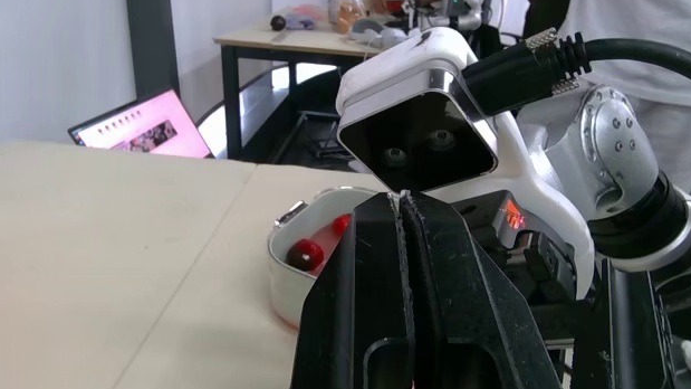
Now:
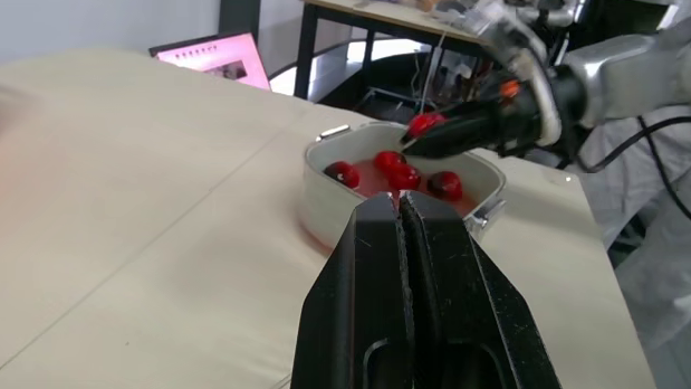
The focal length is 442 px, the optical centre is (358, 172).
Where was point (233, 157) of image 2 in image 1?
[188, 245]
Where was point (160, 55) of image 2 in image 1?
[81, 134]
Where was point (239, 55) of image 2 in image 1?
[165, 115]
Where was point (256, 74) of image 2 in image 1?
[185, 129]
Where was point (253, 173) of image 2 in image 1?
[213, 260]
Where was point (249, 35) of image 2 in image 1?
[171, 91]
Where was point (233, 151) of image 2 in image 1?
[187, 239]
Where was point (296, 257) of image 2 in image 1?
[277, 348]
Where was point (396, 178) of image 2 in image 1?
hidden
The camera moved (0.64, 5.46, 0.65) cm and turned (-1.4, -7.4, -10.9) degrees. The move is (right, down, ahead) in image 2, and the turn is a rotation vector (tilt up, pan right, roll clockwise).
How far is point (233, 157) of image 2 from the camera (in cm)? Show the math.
Match in image 1: (188, 245)
Lens distortion: small
Without the rotation = (188, 245) rotated by (1.4, 7.4, 10.9) degrees = (242, 205)
Parallax in y = 205 - 157 = 48 px
Pixels from centre = 205 - 172 = 33 px
Depth = (focal length * move down - pixels from centre * move ahead) / parallax = (442 * 5.46 - 33 * 0.65) / 48 = (2413.32 - 21.45) / 48 = 2391.87 / 48 = 49.8 cm
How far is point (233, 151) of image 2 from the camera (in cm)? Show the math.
Match in image 1: (187, 239)
Lens distortion: small
Without the rotation = (187, 239) rotated by (1.4, 7.4, 10.9) degrees = (242, 199)
Parallax in y = 199 - 151 = 48 px
Pixels from centre = 199 - 172 = 27 px
Depth = (focal length * move down - pixels from centre * move ahead) / parallax = (442 * 5.46 - 27 * 0.65) / 48 = (2413.32 - 17.55) / 48 = 2395.77 / 48 = 49.9 cm
